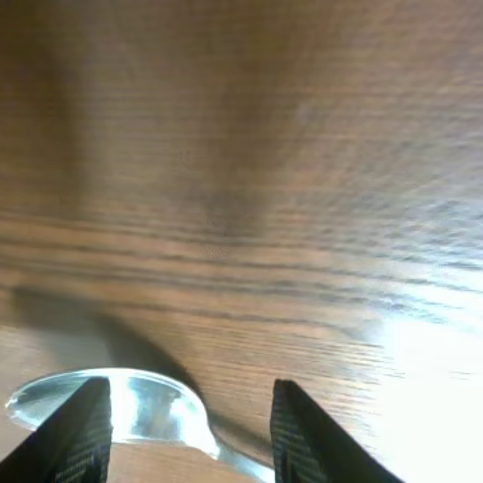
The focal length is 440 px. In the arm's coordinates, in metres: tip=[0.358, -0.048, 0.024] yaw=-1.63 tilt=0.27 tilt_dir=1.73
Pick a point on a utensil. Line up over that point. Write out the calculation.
Utensil: pixel (158, 416)
Where the gripper would land: (222, 297)
Gap right in the picture ≈ -0.018 m
Gap up in the picture ≈ -0.048 m
Picture right, in the arm's axes = (cos(yaw), sin(yaw)) = (cos(-1.63), sin(-1.63)) = (-0.059, -0.998)
Picture up, in the arm's axes = (-sin(yaw), cos(yaw)) = (0.998, -0.059)
Move = gap right × picture right + gap up × picture up = -0.018 × (-0.059, -0.998) + (-0.048) × (0.998, -0.059) = (-0.047, 0.021) m
Target = tip + move = (0.358, -0.048) + (-0.047, 0.021) = (0.311, -0.027) m
Length of the move = √((-0.047)² + 0.021²) = 0.051 m
Lined up before the move (within 0.02 m)? 0.051 ≥ 0.02, so no
